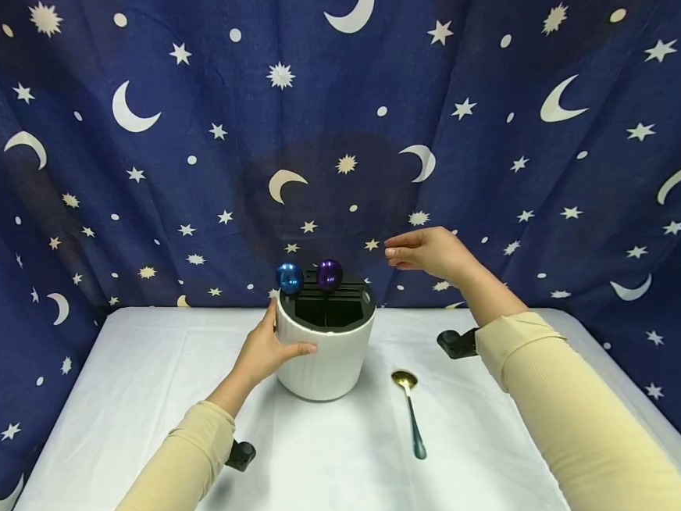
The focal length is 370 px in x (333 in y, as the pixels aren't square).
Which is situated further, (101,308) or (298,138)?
(101,308)

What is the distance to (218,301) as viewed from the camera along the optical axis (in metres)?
0.748

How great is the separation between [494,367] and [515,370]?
0.028m

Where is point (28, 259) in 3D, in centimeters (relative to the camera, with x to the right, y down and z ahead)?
(-47.7, 0.7, 48.2)

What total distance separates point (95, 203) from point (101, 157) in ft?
0.389

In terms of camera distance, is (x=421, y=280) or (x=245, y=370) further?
(x=421, y=280)

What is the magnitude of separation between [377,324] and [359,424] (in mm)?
231

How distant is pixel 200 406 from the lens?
40.3 cm

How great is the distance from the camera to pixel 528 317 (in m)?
0.384

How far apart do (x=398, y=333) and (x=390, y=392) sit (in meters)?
0.144

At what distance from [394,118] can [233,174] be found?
0.248 metres

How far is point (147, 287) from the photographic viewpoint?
0.713m

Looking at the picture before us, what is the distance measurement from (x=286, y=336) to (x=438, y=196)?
13.01 inches

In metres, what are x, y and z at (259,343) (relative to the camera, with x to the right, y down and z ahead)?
(-0.110, 0.134, 0.490)

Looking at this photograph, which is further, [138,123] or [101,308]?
[101,308]

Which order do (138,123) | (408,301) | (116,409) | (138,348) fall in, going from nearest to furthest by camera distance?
(138,123) → (116,409) → (138,348) → (408,301)

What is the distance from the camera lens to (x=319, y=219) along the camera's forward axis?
61.9 centimetres

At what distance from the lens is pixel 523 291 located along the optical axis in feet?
2.797

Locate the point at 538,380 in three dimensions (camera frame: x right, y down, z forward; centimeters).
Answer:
(15.7, 11.3, 33.8)

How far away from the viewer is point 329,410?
2.032ft

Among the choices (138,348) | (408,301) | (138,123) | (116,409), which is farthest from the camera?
(408,301)

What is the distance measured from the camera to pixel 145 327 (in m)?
0.703

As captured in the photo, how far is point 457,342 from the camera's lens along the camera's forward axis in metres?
0.443
